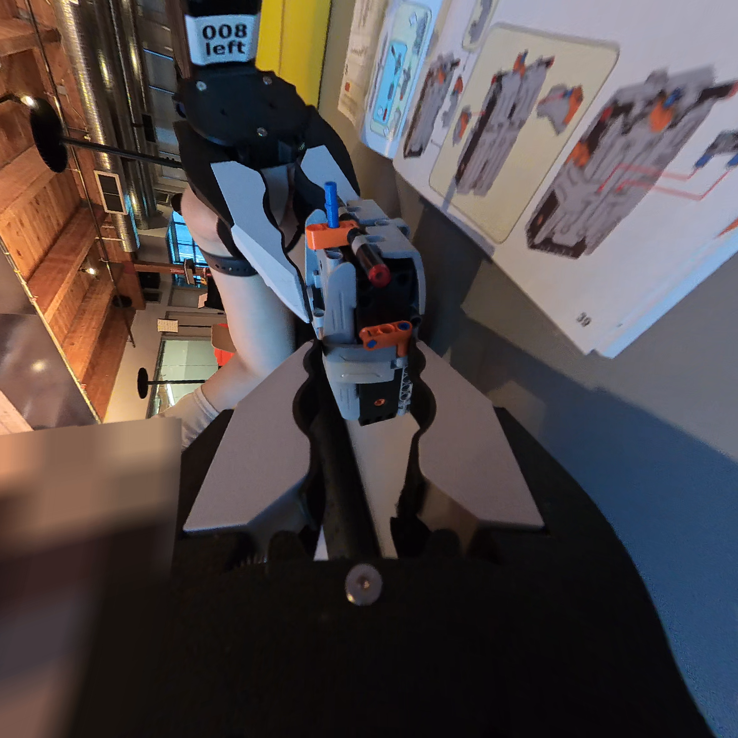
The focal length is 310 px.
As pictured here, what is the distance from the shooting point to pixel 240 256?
22.2 cm

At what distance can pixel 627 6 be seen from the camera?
0.085 metres

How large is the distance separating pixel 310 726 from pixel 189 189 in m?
0.309

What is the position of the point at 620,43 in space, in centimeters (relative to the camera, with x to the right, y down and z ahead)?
(7.1, -9.2, 8.7)

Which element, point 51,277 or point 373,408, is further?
point 51,277

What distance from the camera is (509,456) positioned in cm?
7.7

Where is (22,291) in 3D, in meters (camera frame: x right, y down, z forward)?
(-2.957, -0.661, 2.642)

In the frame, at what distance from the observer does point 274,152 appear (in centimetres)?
19.5

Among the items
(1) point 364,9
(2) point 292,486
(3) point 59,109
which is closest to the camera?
(2) point 292,486

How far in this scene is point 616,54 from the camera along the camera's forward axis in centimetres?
8.8

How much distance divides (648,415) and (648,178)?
0.063 meters

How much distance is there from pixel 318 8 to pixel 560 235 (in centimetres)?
43.4

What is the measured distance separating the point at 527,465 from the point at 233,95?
0.246 meters

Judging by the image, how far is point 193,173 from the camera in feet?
0.558

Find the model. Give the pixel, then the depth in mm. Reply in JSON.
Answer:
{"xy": [363, 303], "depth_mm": 127}

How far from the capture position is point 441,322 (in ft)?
0.551

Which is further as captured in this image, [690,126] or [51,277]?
[51,277]

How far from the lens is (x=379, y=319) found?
133mm
